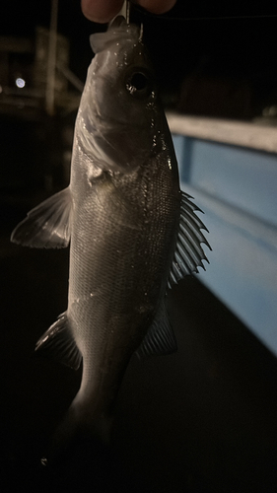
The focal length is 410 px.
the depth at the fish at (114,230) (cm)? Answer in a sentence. That's 17.5 centimetres.
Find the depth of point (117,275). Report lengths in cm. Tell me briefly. 17.9 centimetres, roughly.
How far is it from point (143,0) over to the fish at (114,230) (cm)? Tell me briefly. Straight line: 10.5 centimetres.
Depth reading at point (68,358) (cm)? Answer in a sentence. The camera is 19.2 centimetres from point (68,358).
